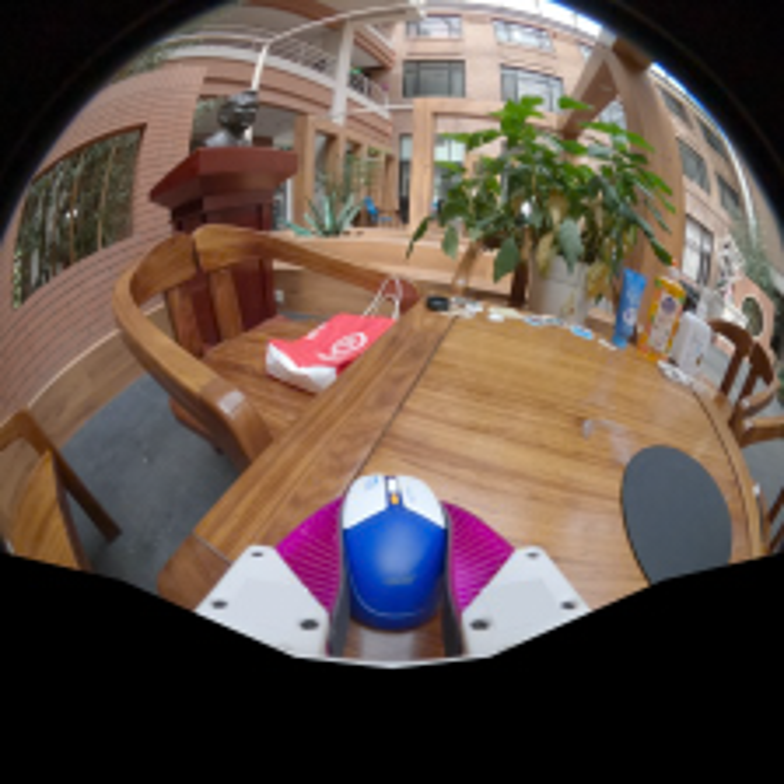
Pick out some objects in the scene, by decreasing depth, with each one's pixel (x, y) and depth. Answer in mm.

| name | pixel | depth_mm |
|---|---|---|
| red wooden pedestal | [215, 183] | 883 |
| green potted plant | [547, 201] | 726 |
| red paper bag | [313, 362] | 598 |
| small black object | [435, 302] | 530 |
| blue tube | [631, 288] | 425 |
| wooden chair | [225, 393] | 324 |

